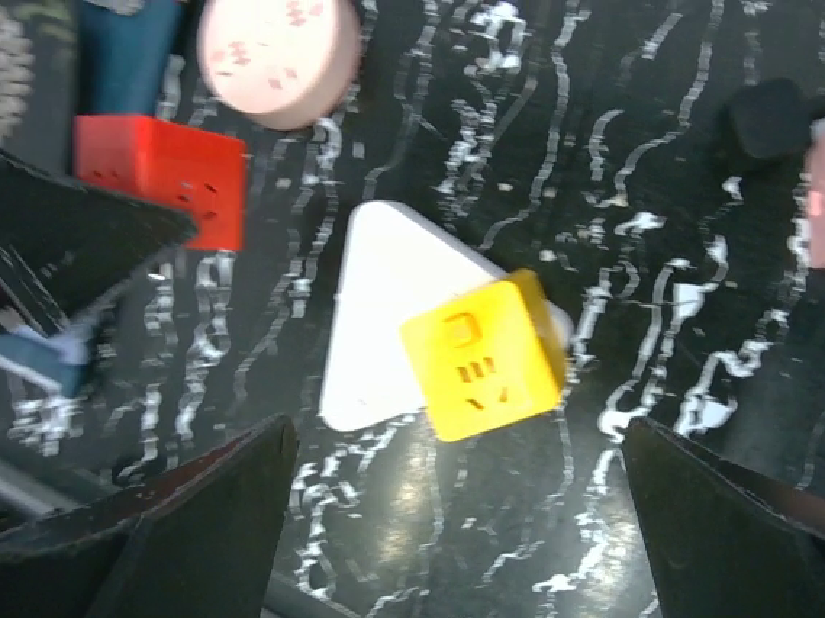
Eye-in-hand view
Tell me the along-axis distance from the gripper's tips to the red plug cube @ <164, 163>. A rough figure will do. 156 mm.
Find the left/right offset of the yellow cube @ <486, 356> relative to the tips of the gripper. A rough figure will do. Right 11 mm.
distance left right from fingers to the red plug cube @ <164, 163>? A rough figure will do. Left 138 mm.
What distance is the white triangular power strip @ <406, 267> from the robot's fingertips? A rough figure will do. 174 mm.
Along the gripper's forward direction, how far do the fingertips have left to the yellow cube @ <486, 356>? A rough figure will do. 76 mm.
